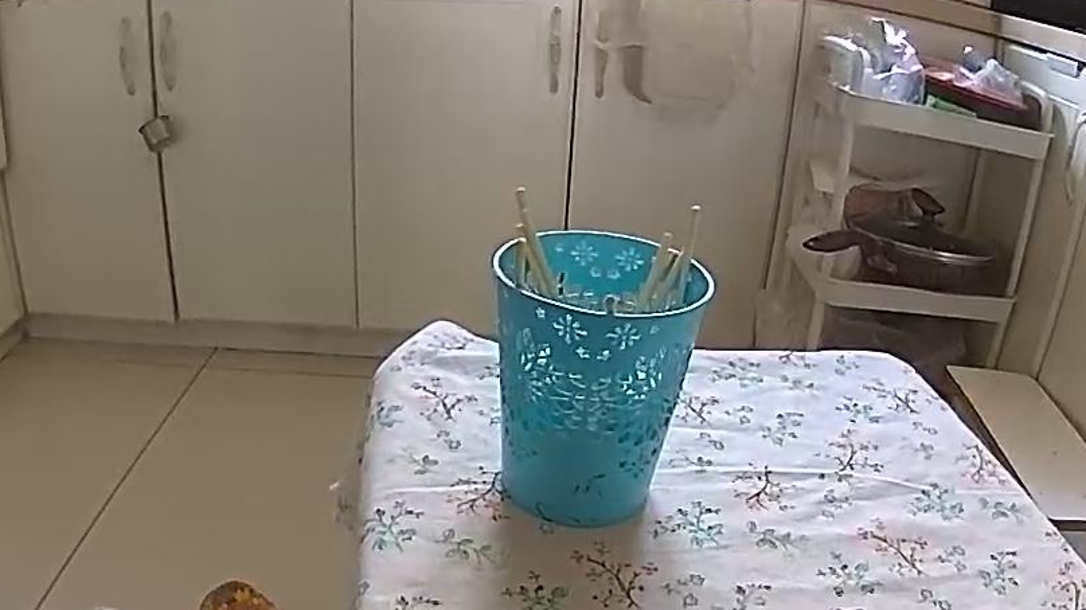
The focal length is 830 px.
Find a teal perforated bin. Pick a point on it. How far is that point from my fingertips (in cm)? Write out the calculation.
Where the fingertips would meet: at (473, 603), depth ~ 13.1 cm
Teal perforated bin: at (602, 388), depth ~ 46.6 cm
Forward = object depth - fingertip depth = 46.6 - 13.1 = 33.5 cm
Right of the fingertips ~ 7.3 cm
Down from the fingertips ~ -3.4 cm
Straight-line distance = sqrt(forward**2 + right**2 + down**2) = sqrt(33.5**2 + 7.3**2 + (-3.4)**2) = 34.5 cm
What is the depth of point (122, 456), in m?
1.296
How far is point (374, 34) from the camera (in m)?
1.271
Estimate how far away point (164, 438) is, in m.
1.341
